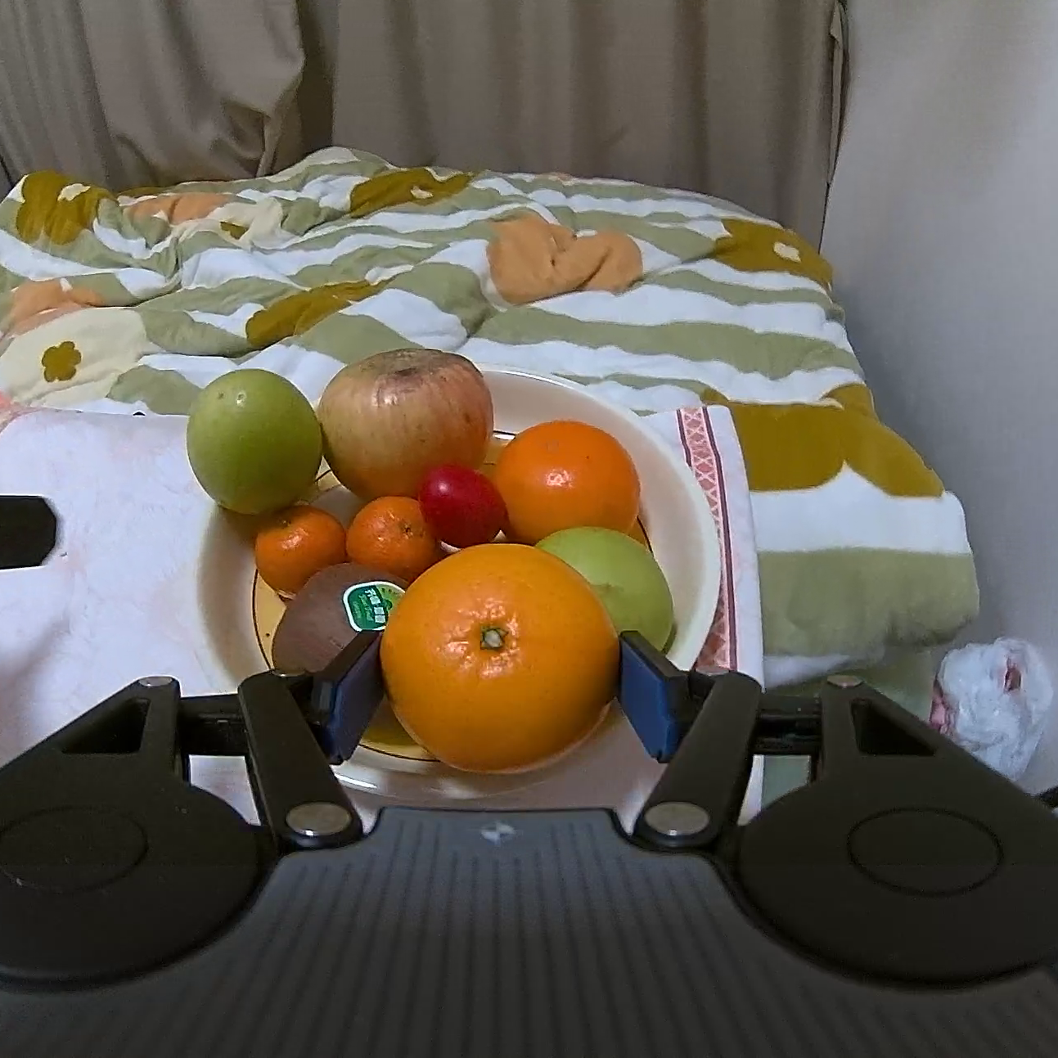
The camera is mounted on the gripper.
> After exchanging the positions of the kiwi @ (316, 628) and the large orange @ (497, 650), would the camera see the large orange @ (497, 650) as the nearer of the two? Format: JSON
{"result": "no"}
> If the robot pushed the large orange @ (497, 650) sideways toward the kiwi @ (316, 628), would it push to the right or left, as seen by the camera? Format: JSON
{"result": "left"}
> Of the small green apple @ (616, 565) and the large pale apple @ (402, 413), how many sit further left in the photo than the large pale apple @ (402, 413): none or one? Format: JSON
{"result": "none"}
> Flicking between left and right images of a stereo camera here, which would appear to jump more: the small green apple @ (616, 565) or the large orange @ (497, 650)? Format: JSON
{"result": "the large orange"}
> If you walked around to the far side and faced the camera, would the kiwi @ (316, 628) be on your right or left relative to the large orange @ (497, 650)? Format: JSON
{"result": "right"}
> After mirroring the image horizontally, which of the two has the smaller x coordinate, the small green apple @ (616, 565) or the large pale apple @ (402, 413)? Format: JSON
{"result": "the small green apple"}
